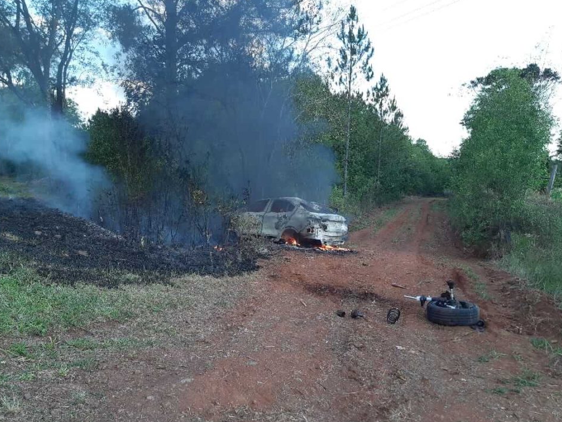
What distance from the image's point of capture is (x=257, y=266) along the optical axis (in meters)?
8.74

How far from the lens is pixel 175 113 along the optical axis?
15.2 m

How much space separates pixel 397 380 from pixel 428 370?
46 cm

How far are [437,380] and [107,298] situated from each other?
4.14 m

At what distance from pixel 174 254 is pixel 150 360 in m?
5.16

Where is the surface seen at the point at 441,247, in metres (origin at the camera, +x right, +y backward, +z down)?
(5.58, -14.10, 1.27)

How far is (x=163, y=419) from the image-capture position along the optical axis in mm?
3079

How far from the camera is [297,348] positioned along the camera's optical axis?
4.68 meters

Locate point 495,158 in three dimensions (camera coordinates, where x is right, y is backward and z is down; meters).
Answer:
(6.15, -11.69, -1.49)

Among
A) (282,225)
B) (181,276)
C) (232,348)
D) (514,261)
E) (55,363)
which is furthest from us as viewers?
(282,225)

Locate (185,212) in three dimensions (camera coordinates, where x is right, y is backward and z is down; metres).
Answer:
(-2.43, -10.28, 0.05)

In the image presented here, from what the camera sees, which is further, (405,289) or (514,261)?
(514,261)

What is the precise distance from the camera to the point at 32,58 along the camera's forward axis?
17.2m

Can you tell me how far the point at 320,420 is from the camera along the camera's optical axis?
10.8ft

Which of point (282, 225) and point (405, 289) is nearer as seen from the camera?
point (405, 289)

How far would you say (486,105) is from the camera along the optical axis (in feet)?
49.7

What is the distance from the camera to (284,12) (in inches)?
634

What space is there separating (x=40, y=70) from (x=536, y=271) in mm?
19368

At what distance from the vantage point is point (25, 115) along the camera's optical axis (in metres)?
19.0

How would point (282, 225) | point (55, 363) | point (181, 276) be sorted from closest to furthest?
point (55, 363) → point (181, 276) → point (282, 225)

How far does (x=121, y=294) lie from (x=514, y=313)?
19.3ft

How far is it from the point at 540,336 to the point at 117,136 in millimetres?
9532
